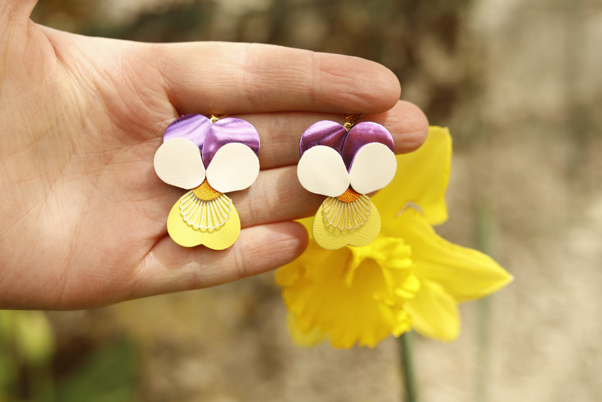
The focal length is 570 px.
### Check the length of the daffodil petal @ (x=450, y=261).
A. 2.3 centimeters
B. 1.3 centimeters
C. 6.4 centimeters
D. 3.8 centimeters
D

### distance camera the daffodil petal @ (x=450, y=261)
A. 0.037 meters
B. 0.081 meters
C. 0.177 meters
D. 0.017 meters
C

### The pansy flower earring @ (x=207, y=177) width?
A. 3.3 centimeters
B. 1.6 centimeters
A

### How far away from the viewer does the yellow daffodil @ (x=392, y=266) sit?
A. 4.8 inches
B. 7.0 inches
B

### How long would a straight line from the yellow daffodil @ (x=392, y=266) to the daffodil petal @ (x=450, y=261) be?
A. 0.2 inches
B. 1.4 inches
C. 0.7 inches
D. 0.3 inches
C

